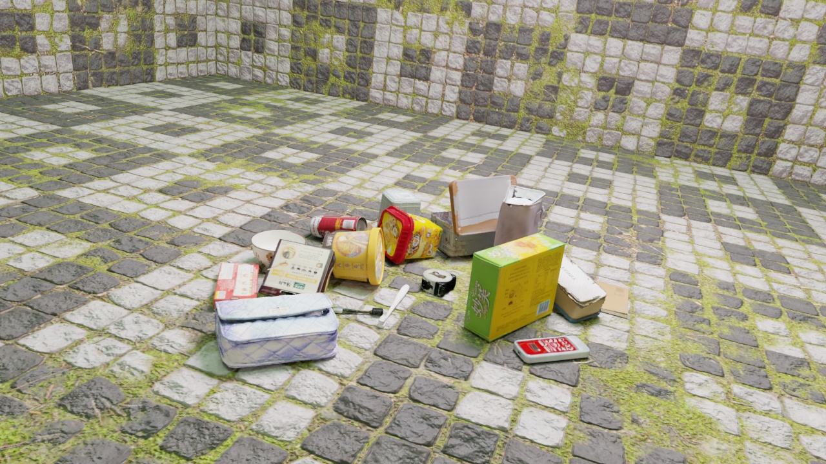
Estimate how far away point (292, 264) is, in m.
1.111
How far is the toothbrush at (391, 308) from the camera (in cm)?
115.5
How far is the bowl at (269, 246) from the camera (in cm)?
125.1
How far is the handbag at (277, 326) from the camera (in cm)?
97.6
